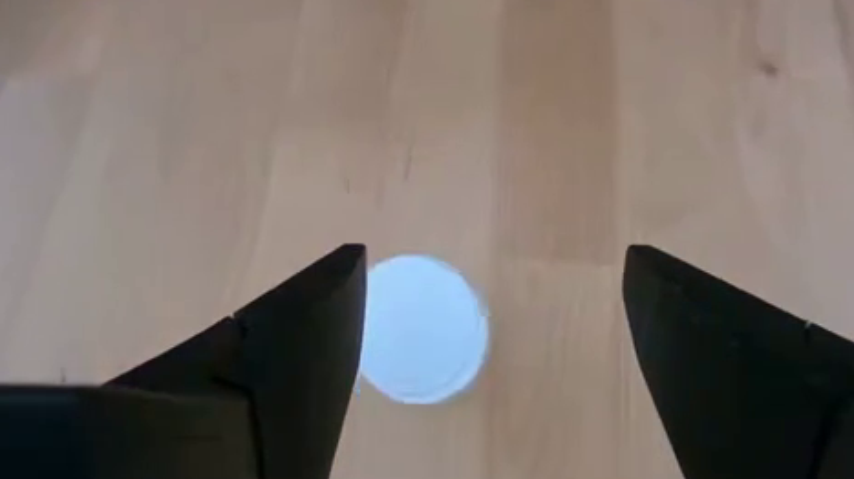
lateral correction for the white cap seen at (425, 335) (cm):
1.0 to the left
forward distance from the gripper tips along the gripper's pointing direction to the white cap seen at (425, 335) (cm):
2.9
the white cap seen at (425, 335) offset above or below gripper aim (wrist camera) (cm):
3.5 down
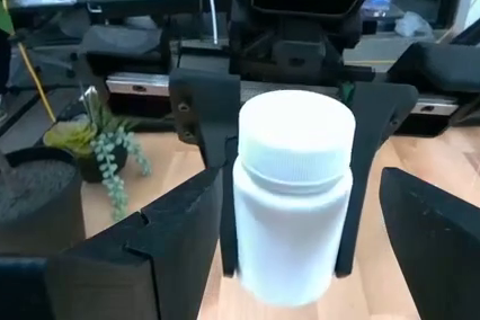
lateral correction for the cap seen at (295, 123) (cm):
0.1 to the right
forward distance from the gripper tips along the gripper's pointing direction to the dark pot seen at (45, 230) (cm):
18.4
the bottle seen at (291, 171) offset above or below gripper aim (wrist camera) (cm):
0.6 up
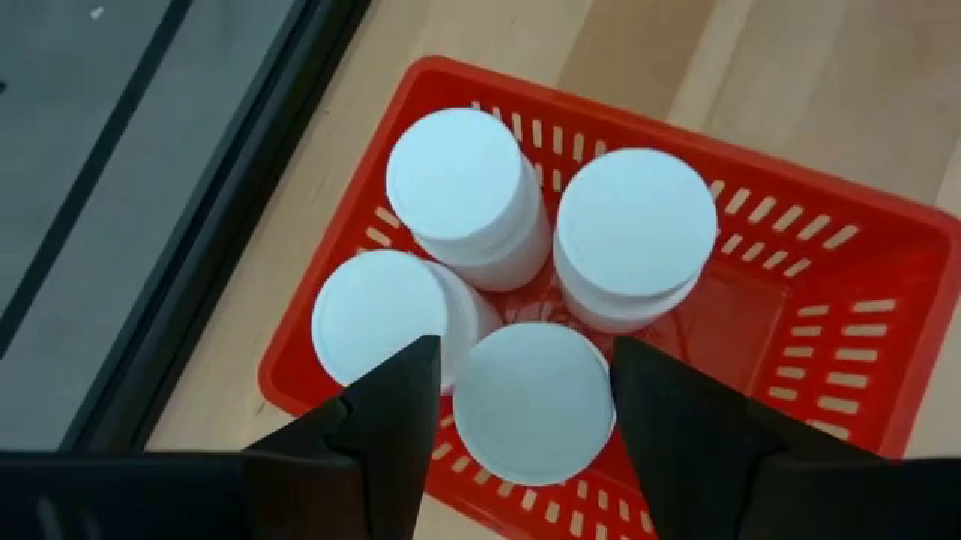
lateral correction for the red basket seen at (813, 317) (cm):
8.9 to the right
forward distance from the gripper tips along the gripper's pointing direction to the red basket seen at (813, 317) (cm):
3.7
